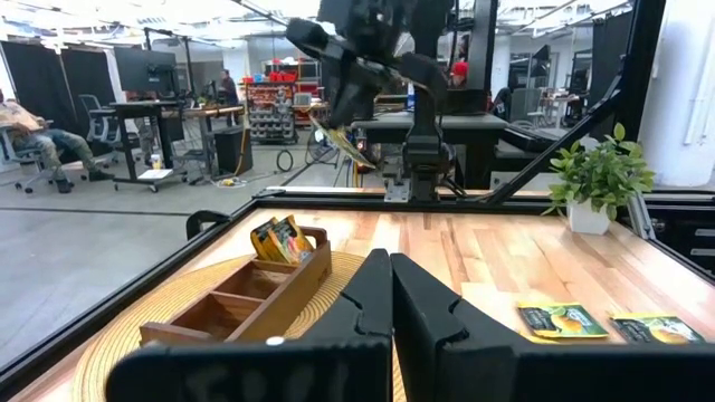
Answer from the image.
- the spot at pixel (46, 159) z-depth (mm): 3449
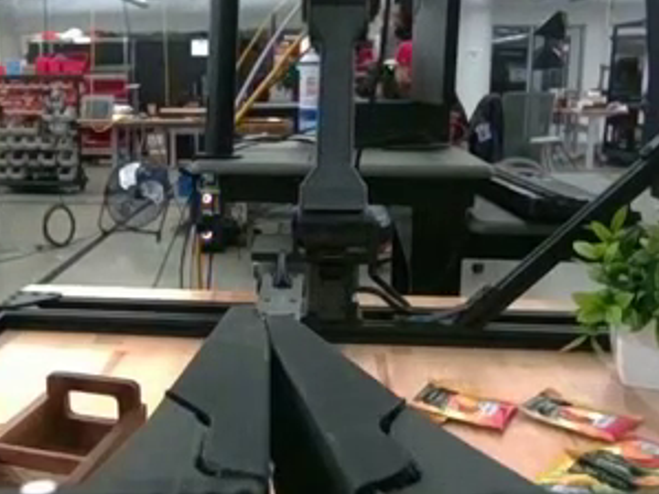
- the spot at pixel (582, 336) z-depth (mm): 751
